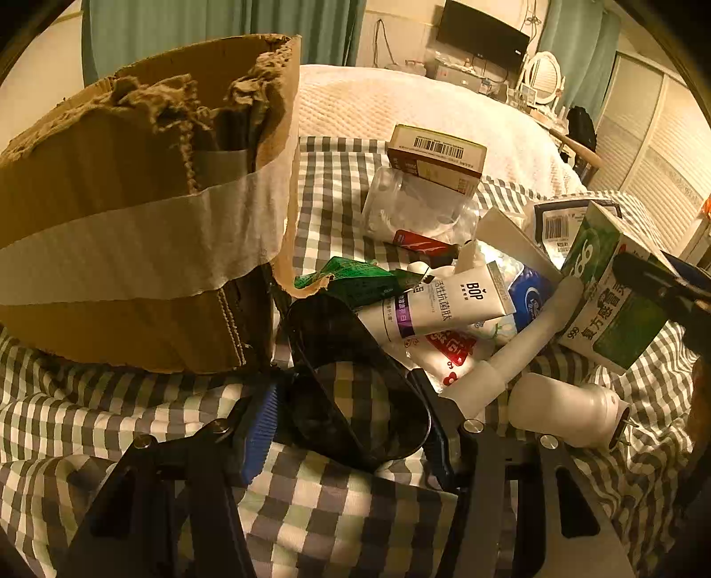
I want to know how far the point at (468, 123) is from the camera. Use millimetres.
approximately 346mm
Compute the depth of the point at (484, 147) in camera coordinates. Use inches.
approximately 6.2in
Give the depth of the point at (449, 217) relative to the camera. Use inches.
approximately 8.1in
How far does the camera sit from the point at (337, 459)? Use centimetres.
approximately 10.1cm
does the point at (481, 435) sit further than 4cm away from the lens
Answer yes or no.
yes
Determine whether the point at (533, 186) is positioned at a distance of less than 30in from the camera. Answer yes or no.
yes
